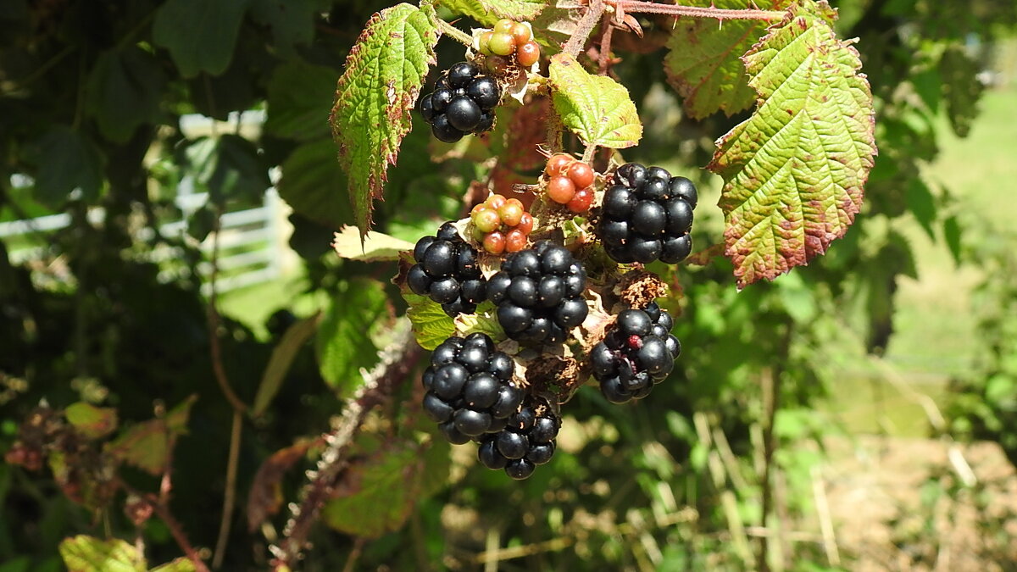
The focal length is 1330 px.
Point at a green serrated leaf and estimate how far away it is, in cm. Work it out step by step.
Location: (386, 489)
Opposite edges: (330, 525), (448, 448)
Apparent span = √((448 - 330)² + (525 - 448)²) = 141 px
Actual span ≈ 3.5 cm
Depth = focal length × actual span / apparent span = 1330 × 3.5 / 141 = 33.0 cm
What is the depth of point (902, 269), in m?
0.410
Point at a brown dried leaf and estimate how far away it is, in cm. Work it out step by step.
Location: (270, 482)
Opposite edges: (247, 528), (301, 439)
Apparent span = √((301 - 247)² + (528 - 439)²) = 104 px
Actual span ≈ 2.6 cm
Depth = focal length × actual span / apparent span = 1330 × 2.6 / 104 = 33.2 cm
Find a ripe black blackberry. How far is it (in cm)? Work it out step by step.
Location: (469, 388)
Opposite edges: (469, 335), (471, 438)
Apparent span = √((471 - 469)² + (438 - 335)²) = 103 px
Actual span ≈ 1.6 cm
Depth = focal length × actual span / apparent span = 1330 × 1.6 / 103 = 20.7 cm
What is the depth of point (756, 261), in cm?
22.0
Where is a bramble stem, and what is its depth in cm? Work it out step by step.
Location: (339, 441)
Opposite edges: (274, 568), (410, 330)
Apparent span = √((410 - 274)² + (568 - 330)²) = 274 px
Actual span ≈ 6.3 cm
Depth = focal length × actual span / apparent span = 1330 × 6.3 / 274 = 30.6 cm
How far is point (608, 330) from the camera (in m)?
0.214
